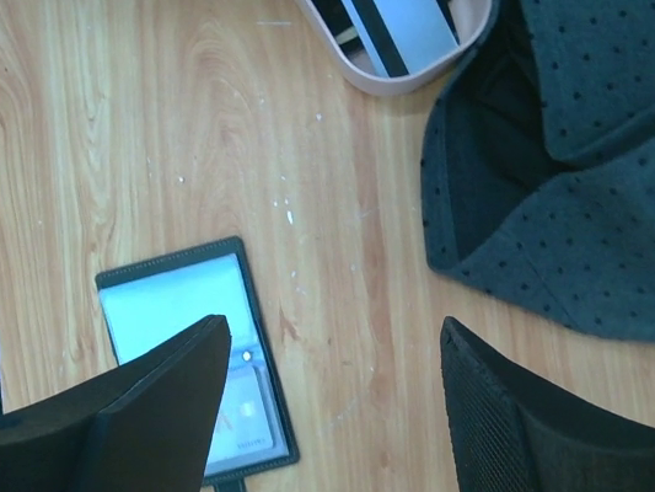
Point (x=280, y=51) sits 36.3cm from the camera.
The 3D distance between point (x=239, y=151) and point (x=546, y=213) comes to 20.7cm.
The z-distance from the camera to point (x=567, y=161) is 32.2cm.
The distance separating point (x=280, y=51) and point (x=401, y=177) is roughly 11.9cm.
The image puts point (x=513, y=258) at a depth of 31.7cm.
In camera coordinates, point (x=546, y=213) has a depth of 33.5cm.
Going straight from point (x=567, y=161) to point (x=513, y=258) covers 7.0cm.
